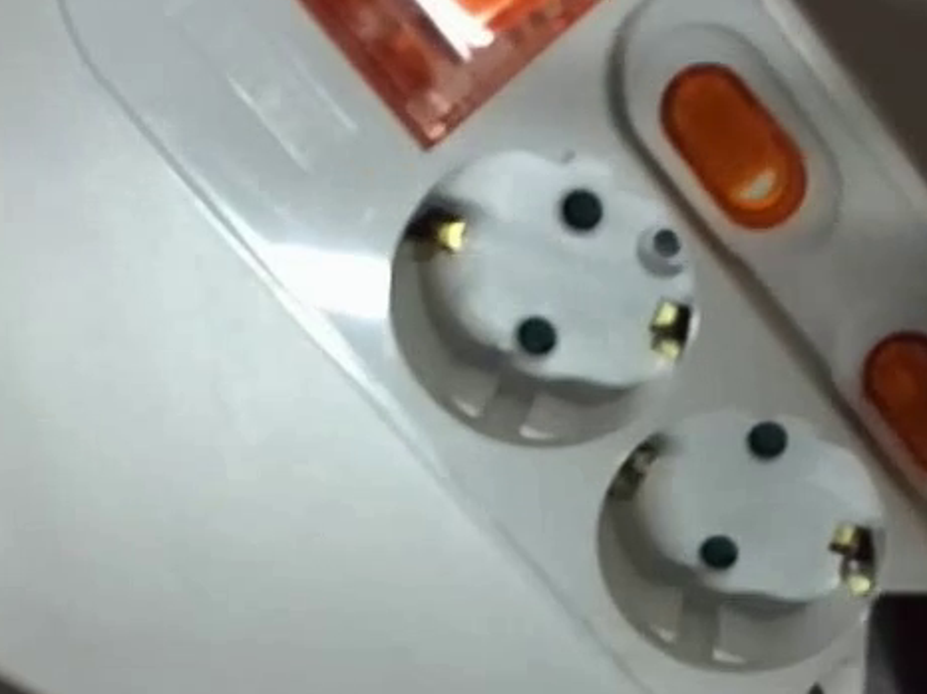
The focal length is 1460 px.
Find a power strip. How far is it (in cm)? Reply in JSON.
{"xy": [623, 140], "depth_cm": 18.2}
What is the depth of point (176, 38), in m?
0.18
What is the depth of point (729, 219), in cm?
18.6
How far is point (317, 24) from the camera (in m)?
0.18
